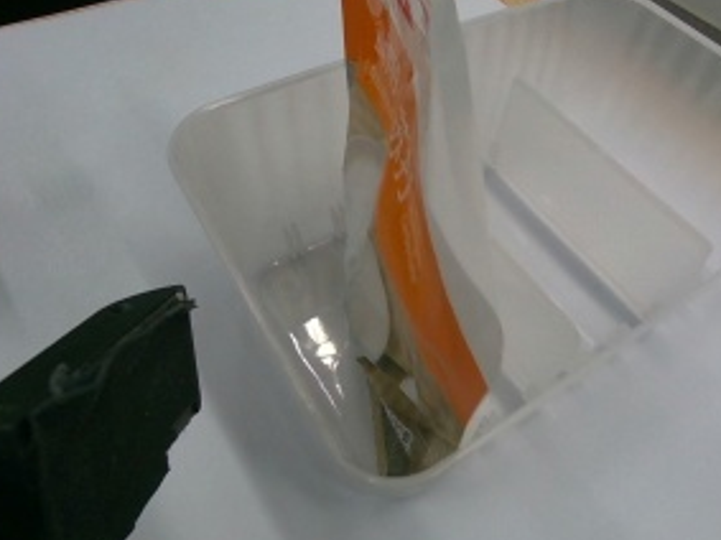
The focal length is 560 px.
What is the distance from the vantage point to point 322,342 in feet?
0.83

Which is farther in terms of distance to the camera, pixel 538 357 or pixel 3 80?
pixel 3 80

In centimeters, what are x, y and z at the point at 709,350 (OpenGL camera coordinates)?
(17.0, -3.9, -25.2)

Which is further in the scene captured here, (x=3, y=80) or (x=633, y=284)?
(x=3, y=80)

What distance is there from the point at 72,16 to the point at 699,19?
153.7cm

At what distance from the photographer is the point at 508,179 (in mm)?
306

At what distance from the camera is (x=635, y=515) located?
21.2 cm

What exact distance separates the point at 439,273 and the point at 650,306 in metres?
0.17

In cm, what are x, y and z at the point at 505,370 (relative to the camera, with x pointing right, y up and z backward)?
(6.6, -4.6, -24.7)

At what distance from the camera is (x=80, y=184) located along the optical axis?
1.010 ft

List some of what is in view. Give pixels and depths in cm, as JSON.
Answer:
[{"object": "translucent tub", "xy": [261, 159], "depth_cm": 23.3}]

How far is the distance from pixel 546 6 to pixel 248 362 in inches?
8.46

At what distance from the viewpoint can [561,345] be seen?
0.830ft

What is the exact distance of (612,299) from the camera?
0.27m

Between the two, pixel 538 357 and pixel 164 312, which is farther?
pixel 538 357

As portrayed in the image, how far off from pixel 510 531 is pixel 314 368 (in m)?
0.10

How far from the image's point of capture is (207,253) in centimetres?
28.3

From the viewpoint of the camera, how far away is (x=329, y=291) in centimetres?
26.8
